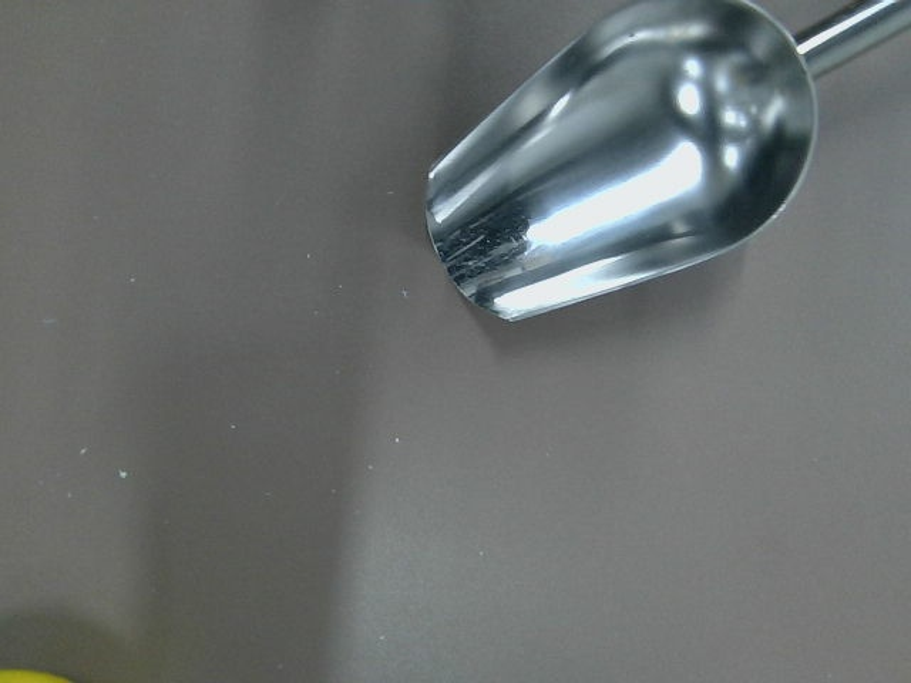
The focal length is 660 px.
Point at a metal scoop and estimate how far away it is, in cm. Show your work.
Pixel: (625, 158)
Edges: (593, 27), (753, 233)
Apparent size = √((753 − 593)² + (233 − 27)²) = 261 px
Actual size ≈ 9.7 cm
Depth = focal length × actual size / apparent size = 660 × 9.7 / 261 = 24.5 cm
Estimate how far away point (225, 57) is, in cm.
27.5
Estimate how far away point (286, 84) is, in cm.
27.6
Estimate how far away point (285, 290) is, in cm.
28.0
